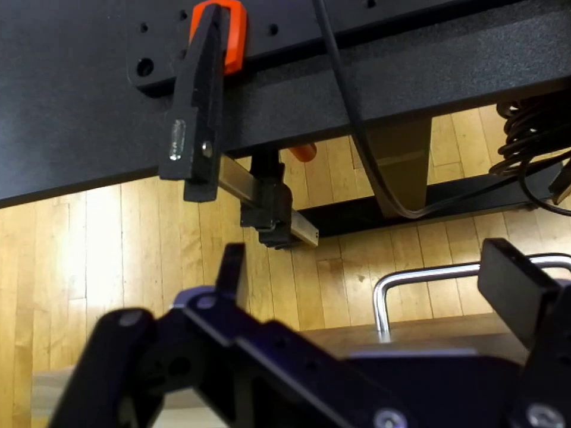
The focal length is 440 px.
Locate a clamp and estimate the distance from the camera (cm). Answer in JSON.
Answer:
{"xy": [194, 131], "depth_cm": 17.9}

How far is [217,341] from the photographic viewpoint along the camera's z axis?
0.101 m

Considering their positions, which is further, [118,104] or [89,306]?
[89,306]

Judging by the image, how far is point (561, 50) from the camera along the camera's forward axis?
7.58 inches

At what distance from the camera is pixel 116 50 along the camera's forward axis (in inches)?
10.29

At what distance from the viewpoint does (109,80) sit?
25.8 centimetres

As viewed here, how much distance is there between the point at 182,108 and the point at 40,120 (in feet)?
0.440

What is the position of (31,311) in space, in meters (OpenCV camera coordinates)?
(-0.665, 0.255, 1.135)

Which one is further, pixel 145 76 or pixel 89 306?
pixel 89 306

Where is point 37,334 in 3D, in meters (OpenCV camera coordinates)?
(-0.639, 0.310, 1.117)

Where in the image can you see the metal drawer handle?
(426, 274)

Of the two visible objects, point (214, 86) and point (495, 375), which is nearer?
point (495, 375)

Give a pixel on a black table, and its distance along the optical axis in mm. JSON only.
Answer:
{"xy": [46, 107], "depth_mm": 267}

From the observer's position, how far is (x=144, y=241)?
1093mm

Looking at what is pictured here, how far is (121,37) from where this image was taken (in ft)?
0.861

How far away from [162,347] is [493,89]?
0.176m

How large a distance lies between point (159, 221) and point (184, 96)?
0.950m

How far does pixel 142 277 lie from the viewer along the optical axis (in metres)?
1.075

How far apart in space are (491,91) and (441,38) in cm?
3.5

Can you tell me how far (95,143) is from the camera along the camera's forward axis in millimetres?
250
